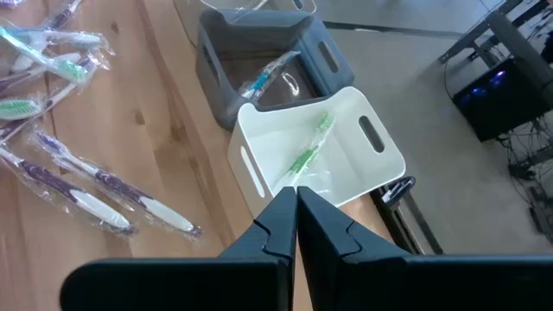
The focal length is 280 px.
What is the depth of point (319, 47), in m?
0.437
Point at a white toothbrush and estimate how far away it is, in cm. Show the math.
Location: (125, 191)
Endpoints: (38, 138), (199, 235)
Size in the image = √((199 − 38)² + (235 − 138)²) = 188 px
Real size ≈ 18.5 cm
Depth = focal length × real size ÷ size in the image = 280 × 18.5 ÷ 188 = 27.6 cm
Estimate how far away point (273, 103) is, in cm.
42.0
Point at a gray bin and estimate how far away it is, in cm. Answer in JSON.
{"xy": [243, 43], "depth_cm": 41.7}
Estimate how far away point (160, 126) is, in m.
0.337
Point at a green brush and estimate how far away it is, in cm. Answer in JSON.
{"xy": [18, 109], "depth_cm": 26.9}
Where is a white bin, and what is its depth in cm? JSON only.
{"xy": [350, 169], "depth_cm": 41.9}
